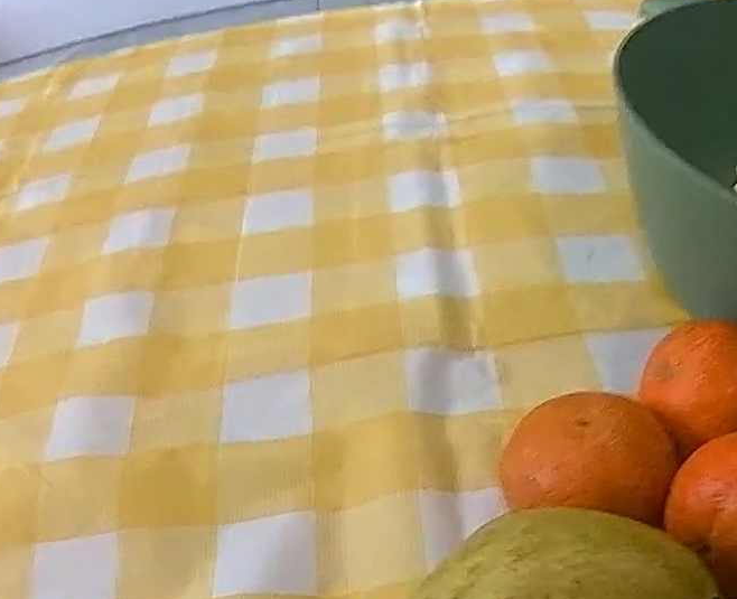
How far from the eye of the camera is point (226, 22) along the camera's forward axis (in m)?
1.582

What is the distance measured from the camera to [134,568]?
234mm

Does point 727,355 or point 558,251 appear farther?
point 558,251

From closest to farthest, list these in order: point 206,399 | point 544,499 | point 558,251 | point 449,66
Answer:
point 544,499, point 206,399, point 558,251, point 449,66

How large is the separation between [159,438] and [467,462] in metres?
0.103

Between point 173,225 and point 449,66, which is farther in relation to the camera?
point 449,66

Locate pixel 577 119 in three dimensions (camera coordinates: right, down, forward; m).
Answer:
(0.096, -0.088, 0.386)

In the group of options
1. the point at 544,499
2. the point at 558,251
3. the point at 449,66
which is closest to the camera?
the point at 544,499

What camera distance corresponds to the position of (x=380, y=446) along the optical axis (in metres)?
0.254

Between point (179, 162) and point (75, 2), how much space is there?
1.406 metres

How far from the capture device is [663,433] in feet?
0.672

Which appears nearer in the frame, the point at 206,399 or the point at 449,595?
the point at 449,595

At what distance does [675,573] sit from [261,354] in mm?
176

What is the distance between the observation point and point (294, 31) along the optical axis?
0.502 m

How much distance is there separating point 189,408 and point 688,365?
16.1 cm

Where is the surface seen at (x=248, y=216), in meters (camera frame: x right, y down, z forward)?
(-0.052, -0.036, 0.357)

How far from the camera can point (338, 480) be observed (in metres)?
0.247

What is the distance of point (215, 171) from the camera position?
389mm

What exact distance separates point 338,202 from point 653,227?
0.147 metres

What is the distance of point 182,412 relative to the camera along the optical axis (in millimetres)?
277

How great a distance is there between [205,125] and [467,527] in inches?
10.81

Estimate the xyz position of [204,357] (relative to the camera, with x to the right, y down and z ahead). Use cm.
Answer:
(-5.9, 1.9, 29.6)

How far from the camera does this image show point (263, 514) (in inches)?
9.52
